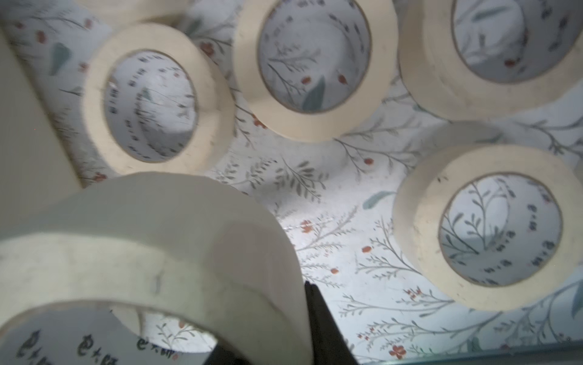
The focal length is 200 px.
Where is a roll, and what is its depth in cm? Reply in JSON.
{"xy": [314, 53], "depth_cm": 18.0}
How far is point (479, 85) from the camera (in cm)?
13.9
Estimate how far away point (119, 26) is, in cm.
16.9
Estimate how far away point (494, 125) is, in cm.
17.4
